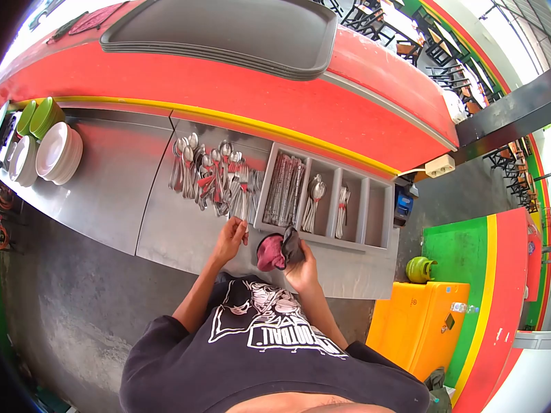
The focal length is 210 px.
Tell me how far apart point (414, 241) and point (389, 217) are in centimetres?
151.2

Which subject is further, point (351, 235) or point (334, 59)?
point (351, 235)

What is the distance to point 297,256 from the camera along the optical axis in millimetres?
506

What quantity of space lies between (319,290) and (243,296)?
18.3cm

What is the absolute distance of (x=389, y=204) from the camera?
72.2cm

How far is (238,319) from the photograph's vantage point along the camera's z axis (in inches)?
13.90

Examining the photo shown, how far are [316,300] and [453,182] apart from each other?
2852 millimetres

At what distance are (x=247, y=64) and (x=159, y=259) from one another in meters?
0.593

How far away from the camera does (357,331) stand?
1550mm

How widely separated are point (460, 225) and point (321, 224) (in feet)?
5.792

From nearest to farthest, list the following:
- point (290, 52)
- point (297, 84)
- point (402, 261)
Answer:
1. point (290, 52)
2. point (297, 84)
3. point (402, 261)

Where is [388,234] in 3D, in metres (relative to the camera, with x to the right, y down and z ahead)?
(0.416, 0.104, 0.692)

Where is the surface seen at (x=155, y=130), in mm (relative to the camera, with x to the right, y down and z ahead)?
(-460, -285, 670)

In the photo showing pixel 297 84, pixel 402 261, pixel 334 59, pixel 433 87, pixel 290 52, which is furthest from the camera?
pixel 402 261

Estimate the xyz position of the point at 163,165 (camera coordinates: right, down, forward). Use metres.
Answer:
(-0.393, -0.142, 0.655)

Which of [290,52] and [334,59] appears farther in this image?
[334,59]

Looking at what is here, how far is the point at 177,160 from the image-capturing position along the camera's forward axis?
667mm

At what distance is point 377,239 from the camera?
732 millimetres

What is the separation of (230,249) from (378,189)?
588 mm

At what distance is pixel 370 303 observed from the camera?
157.8cm

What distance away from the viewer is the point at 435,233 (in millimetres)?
1676

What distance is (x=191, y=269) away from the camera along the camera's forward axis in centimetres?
61.6

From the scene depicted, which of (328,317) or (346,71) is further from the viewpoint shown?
(328,317)
